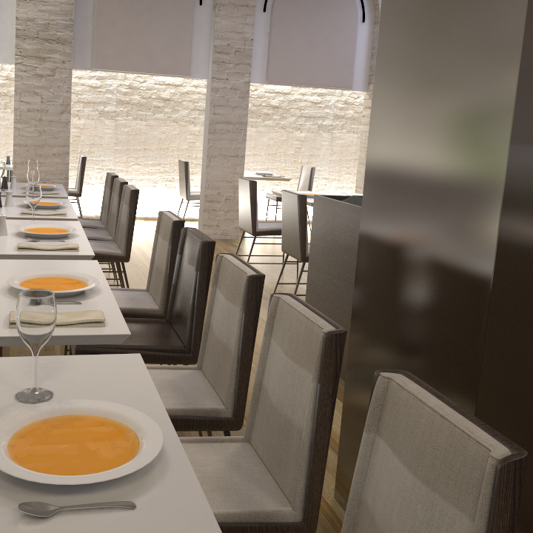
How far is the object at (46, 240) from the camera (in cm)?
321.0
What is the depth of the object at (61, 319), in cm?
196.7
